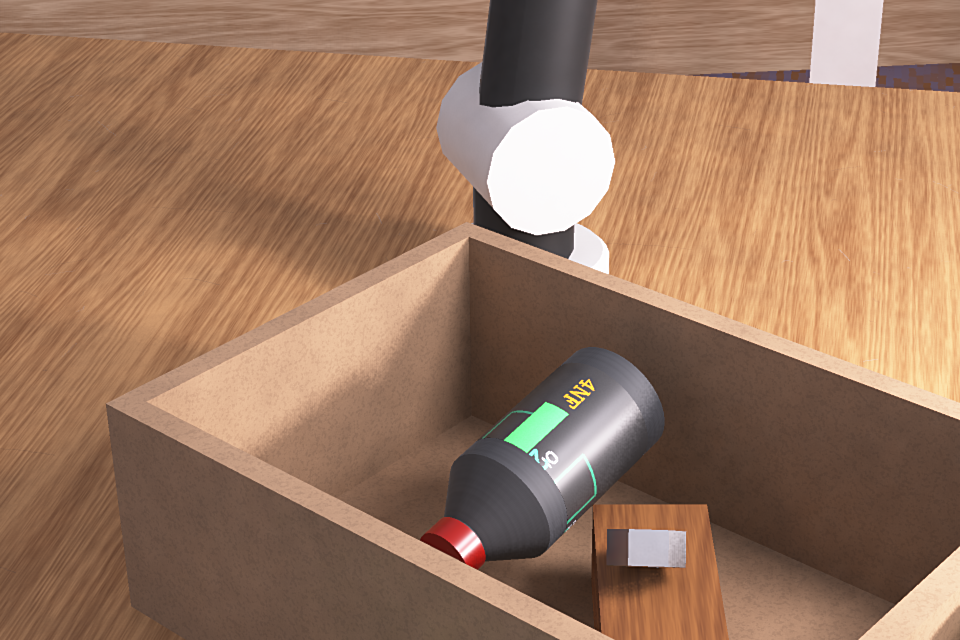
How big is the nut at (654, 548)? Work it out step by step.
True span ≈ 3.6 cm
Edge pixels: (607, 547), (685, 549)
Apparent span = √((685 − 607)² + (549 − 547)²) = 78 px
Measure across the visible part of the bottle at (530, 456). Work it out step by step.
True span ≈ 6.1 cm
Edge pixels: (497, 422), (584, 511)
Apparent span = √((584 − 497)² + (511 − 422)²) = 124 px
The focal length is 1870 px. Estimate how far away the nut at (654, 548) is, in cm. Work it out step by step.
Depth = focal length × true span / apparent span = 1870 × 3.6 / 78 = 86.3 cm
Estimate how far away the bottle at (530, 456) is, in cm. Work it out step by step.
Depth = focal length × true span / apparent span = 1870 × 6.1 / 124 = 92.0 cm
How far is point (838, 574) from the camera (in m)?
0.954
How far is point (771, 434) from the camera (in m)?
0.949
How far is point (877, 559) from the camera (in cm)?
93.3
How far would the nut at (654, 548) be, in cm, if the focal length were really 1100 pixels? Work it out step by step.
Depth = focal length × true span / apparent span = 1100 × 3.6 / 78 = 50.8 cm
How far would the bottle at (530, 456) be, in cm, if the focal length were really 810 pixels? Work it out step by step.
Depth = focal length × true span / apparent span = 810 × 6.1 / 124 = 39.8 cm
